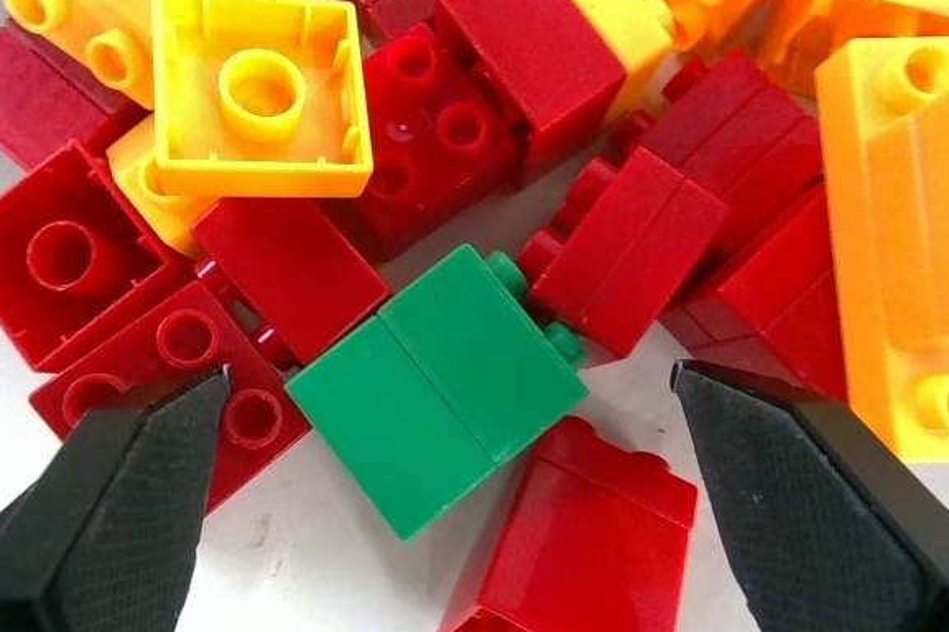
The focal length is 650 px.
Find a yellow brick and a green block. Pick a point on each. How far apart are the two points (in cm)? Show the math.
Yellow brick: pixel (888, 92), depth ≈ 8.9 cm
Green block: pixel (365, 397), depth ≈ 10.1 cm
Difference across the image ≈ 8.5 cm
Depth difference = 10.1 − 8.9 = 1.2 cm
Distance = √(difference across the image² + depth difference²) = √(8.5² + 1.2²) = 8.6 cm
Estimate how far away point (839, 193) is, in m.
0.093
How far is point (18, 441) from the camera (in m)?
0.125
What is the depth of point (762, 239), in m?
0.103
